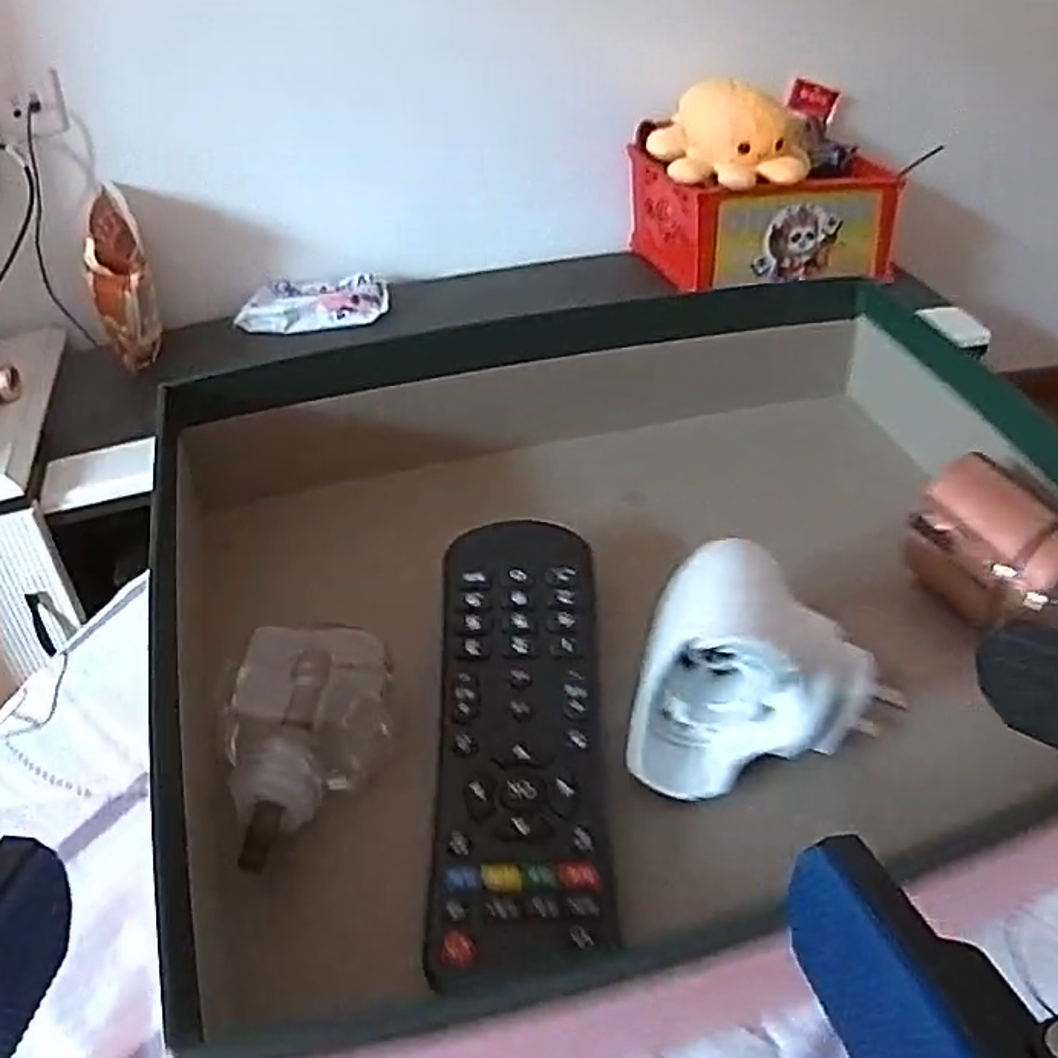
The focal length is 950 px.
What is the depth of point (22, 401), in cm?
101.8
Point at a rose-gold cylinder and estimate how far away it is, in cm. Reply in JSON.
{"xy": [997, 555], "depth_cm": 23.8}
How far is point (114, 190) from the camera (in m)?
1.081
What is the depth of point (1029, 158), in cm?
127.2
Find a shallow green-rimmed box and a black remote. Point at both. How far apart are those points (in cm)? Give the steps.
Shallow green-rimmed box: pixel (170, 723), depth ≈ 20.9 cm
Black remote: pixel (522, 754), depth ≈ 22.8 cm
Offset across the image ≈ 8.3 cm
Depth offset = 22.8 - 20.9 = 1.9 cm
Straight-line distance = sqrt(offset across the image^2 + depth offset^2) = sqrt(8.3^2 + 1.9^2) = 8.5 cm
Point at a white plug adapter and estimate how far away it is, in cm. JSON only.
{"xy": [729, 677], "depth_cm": 21.9}
